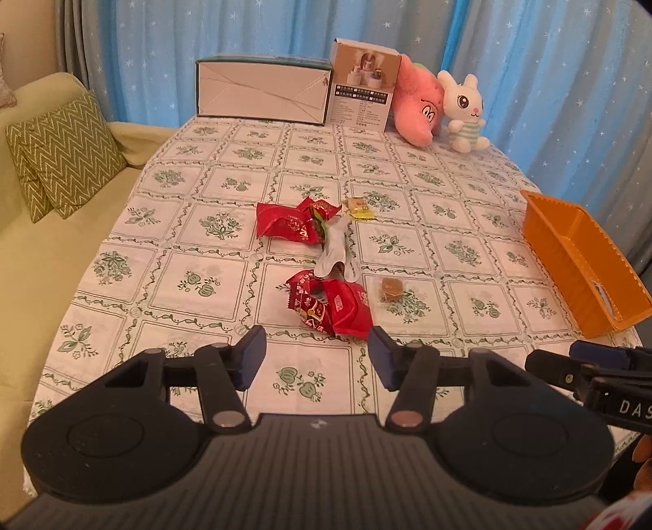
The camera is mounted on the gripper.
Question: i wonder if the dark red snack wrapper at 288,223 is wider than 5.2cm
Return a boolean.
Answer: false

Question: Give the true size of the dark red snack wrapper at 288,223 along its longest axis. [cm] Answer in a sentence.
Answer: The length of the dark red snack wrapper at 288,223 is about 6.4cm.

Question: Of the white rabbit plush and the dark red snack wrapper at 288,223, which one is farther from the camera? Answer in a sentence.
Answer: Of the two, the dark red snack wrapper at 288,223 and the white rabbit plush, the farther is the white rabbit plush.

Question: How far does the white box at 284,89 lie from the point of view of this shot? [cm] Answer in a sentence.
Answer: The estimated depth of the white box at 284,89 from the camera is 53.3cm.

